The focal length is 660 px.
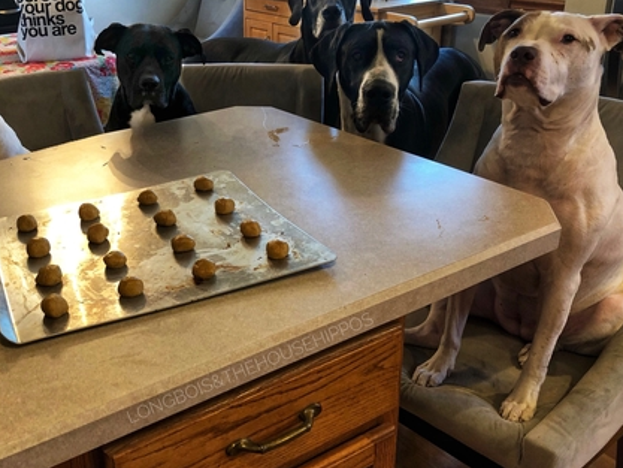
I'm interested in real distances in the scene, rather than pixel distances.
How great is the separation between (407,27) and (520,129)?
0.65m

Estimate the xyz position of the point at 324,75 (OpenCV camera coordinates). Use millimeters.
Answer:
(40, -468, 1926)

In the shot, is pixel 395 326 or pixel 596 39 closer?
pixel 395 326

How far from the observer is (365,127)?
6.03 feet

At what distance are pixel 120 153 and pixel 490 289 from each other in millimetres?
870

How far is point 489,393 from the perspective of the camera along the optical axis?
1375mm

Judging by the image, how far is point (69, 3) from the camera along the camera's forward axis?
284cm

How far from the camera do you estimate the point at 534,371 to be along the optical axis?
132 cm

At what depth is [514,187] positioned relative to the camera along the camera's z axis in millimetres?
1333

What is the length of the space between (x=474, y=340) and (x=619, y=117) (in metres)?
0.59

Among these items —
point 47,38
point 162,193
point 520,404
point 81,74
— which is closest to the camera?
point 162,193

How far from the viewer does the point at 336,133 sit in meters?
1.44

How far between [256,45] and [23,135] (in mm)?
1186

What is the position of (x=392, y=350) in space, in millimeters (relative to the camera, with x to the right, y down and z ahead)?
(110, 161, 932)

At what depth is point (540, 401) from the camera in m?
1.34

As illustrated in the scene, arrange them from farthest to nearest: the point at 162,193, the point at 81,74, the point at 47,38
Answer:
the point at 47,38, the point at 81,74, the point at 162,193

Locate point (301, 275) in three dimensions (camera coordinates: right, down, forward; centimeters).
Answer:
(-1, 5, 87)

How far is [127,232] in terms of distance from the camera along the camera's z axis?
95cm

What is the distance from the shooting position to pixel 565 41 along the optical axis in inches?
47.8

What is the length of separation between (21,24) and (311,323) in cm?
267

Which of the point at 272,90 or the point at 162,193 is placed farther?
the point at 272,90

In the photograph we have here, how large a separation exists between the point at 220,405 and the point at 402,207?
470 mm

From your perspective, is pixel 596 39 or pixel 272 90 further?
pixel 272 90
